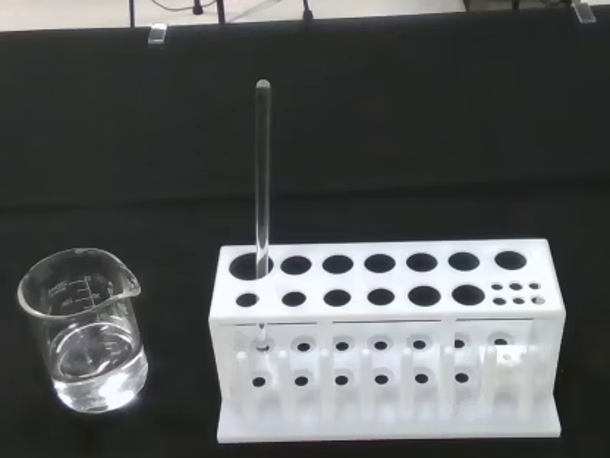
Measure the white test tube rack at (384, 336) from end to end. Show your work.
True size ≈ 22.7 cm
Opposite edges: (213, 343), (562, 337)
Size in the image = sqrt((562 - 213)^2 + (343 - 337)^2) = 349 px
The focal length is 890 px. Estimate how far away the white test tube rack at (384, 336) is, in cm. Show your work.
Distance = focal length * true size / size in the image = 890 * 22.7 / 349 = 57.9 cm
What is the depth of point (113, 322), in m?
0.603
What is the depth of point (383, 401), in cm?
61.4
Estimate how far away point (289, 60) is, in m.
0.987
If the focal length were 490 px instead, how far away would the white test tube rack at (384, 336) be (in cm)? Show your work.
Distance = focal length * true size / size in the image = 490 * 22.7 / 349 = 31.9 cm
